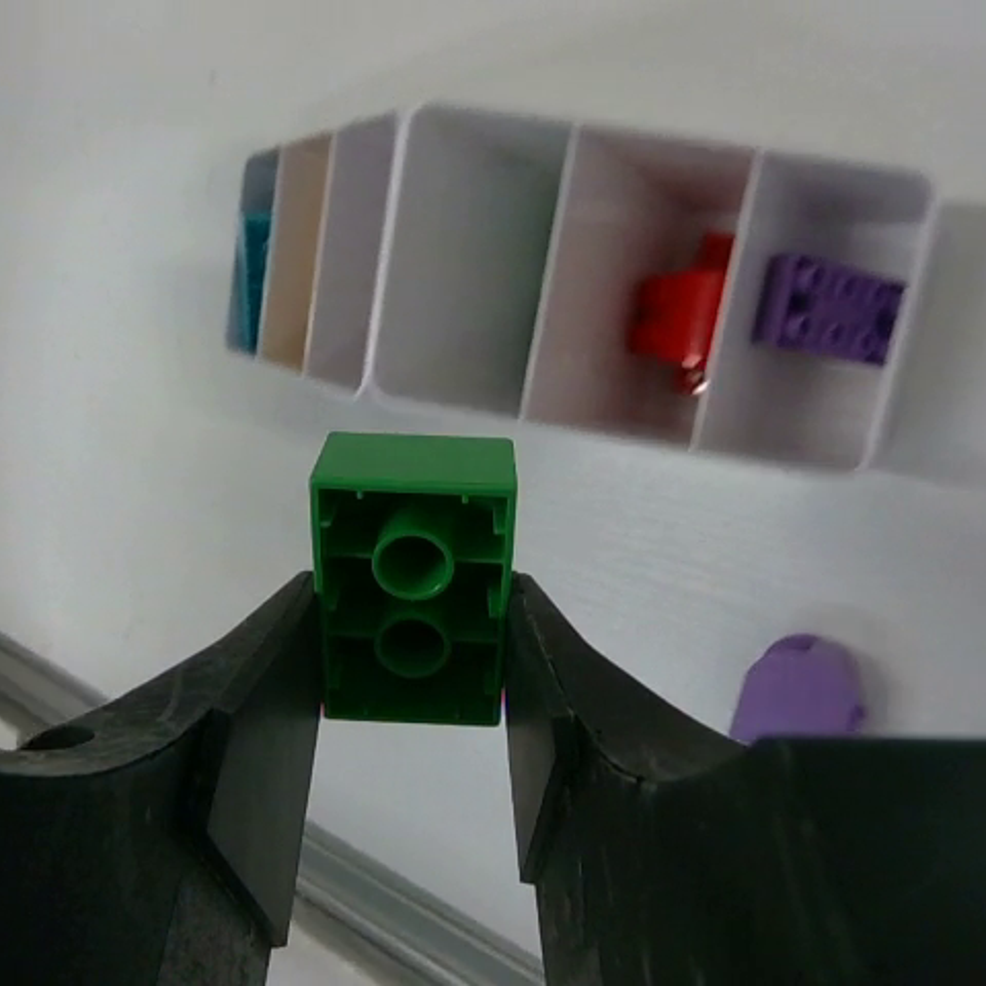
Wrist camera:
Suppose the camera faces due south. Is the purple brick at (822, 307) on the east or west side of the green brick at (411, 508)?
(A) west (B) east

(A)

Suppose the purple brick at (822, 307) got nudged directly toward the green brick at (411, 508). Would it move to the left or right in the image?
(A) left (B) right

(A)

